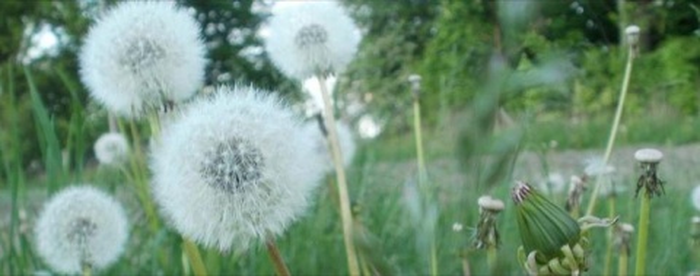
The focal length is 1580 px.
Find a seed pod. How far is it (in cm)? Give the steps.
Position in the image: (543, 224)
Edge pixels: (516, 184), (562, 256)
Span in pixels = √((562 - 516)² + (256 - 184)²) = 85 px
Physical span ≈ 2.3 cm
Distance = focal length · physical span / span in pixels = 1580 · 2.3 / 85 = 42.8 cm
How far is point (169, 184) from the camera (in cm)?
55.5
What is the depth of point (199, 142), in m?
0.550
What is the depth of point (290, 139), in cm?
55.7
